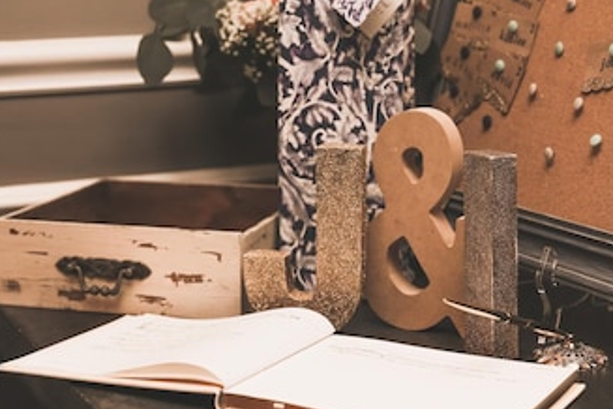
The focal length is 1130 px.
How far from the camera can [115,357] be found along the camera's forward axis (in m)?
1.03

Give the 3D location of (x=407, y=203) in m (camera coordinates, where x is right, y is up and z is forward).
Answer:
(0.10, 0.00, 1.11)

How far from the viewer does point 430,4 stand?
4.62 ft

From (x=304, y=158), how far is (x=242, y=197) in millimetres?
219

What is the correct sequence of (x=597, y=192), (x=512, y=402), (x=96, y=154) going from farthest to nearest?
1. (x=96, y=154)
2. (x=597, y=192)
3. (x=512, y=402)

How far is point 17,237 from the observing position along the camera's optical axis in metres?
1.27

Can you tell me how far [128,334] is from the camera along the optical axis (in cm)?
110

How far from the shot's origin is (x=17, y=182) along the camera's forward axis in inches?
59.6

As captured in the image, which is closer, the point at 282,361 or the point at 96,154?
the point at 282,361

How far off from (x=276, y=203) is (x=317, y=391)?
1.73 ft

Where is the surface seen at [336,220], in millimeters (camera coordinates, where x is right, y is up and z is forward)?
(29, -15, 1110)

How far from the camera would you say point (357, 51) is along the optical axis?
1224 millimetres

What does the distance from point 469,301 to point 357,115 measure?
29cm

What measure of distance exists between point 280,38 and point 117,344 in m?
0.38

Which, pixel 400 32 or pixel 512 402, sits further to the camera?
pixel 400 32

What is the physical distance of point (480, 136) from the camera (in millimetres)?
1266

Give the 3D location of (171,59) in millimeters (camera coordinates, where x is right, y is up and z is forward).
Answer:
(-173, 186, 1443)

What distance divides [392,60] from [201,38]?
32cm

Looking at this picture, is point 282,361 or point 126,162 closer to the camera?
point 282,361

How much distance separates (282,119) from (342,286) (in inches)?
8.7

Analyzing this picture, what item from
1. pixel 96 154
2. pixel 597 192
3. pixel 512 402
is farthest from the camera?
pixel 96 154

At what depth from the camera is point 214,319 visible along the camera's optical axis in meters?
1.16

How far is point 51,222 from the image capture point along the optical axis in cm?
125
